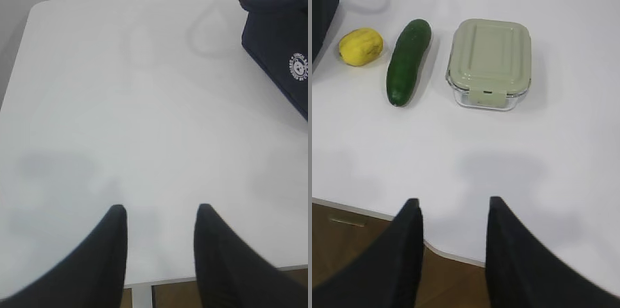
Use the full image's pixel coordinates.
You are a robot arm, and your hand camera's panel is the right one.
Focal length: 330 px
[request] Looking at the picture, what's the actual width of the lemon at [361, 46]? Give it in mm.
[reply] I'd estimate 65 mm.
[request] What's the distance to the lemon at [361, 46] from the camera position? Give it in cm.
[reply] Somewhere near 46.3 cm.
